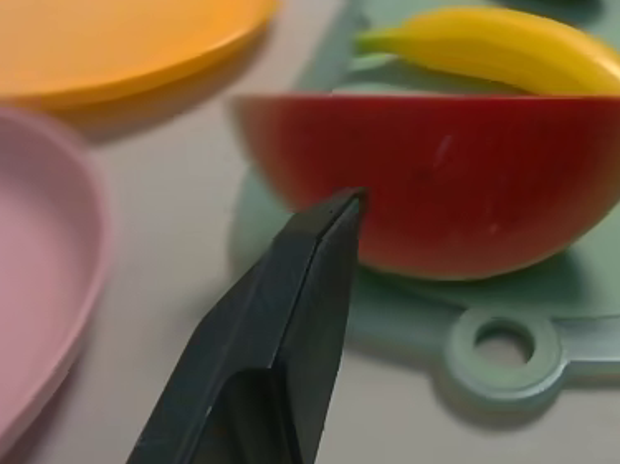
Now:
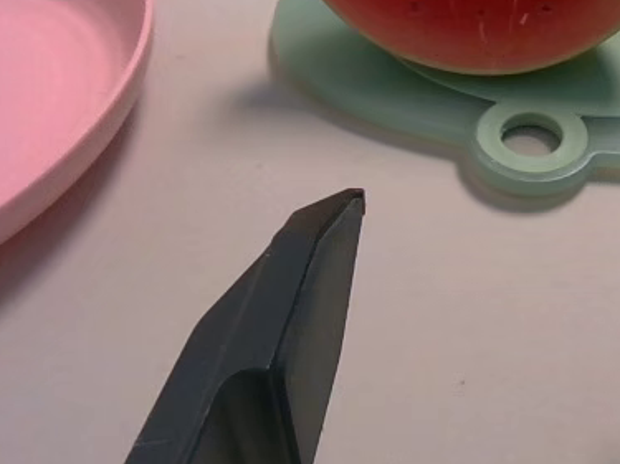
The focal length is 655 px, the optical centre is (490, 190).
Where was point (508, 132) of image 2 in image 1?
[480, 340]
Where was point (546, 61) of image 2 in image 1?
[515, 266]
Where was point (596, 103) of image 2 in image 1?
[564, 304]
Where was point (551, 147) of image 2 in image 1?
[524, 357]
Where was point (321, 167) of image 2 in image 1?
hidden
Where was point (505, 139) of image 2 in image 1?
[477, 347]
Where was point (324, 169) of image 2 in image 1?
hidden
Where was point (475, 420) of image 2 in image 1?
out of view
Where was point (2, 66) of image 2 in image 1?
out of view
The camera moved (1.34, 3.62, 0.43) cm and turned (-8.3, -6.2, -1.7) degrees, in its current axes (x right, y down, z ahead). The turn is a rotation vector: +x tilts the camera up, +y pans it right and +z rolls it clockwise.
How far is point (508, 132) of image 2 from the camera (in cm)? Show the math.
Match in image 1: (480, 340)
Lens distortion: small
With the camera's turn undone = (480, 340) rotated by (8.3, 6.2, 1.7) degrees = (548, 244)
Shift in y = 244 - 132 = 112 px
Pixels from centre = 244 - 190 = 54 px
Depth = (focal length · move down - pixels from centre · move ahead) / shift = (655 · 3.62 - 54 · 0.43) / 112 = (2371.1 - 23.22) / 112 = 2347.88 / 112 = 21.0 cm
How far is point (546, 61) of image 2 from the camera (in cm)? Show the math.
Match in image 1: (515, 266)
Lens distortion: small
With the camera's turn undone = (515, 266) rotated by (8.3, 6.2, 1.7) degrees = (585, 173)
Shift in y = 173 - 61 = 112 px
Pixels from centre = 173 - 190 = -17 px
Depth = (focal length · move down - pixels from centre · move ahead) / shift = (655 · 3.62 - (-17) · 0.43) / 112 = (2371.1 - (-7.31)) / 112 = 2378.41 / 112 = 21.2 cm
